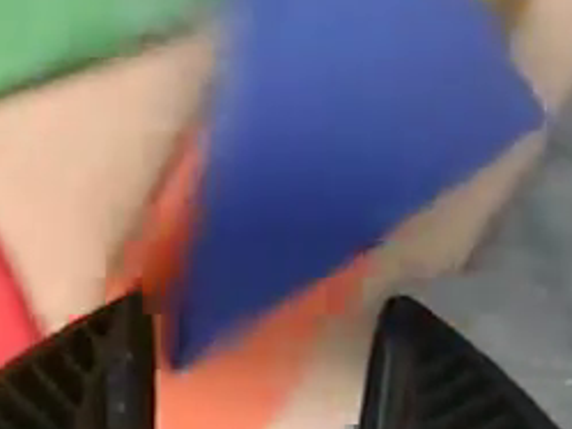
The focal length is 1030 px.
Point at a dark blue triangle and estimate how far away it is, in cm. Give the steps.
Pixel: (370, 88)
Endpoints: (228, 44), (530, 90)
Apparent size = √((530 - 228)² + (90 - 44)²) = 305 px
True size ≈ 3.0 cm
Depth = focal length × true size / apparent size = 1030 × 3.0 / 305 = 10.1 cm
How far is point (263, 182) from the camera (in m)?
0.10
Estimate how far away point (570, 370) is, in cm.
13.6
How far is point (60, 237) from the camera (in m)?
0.12
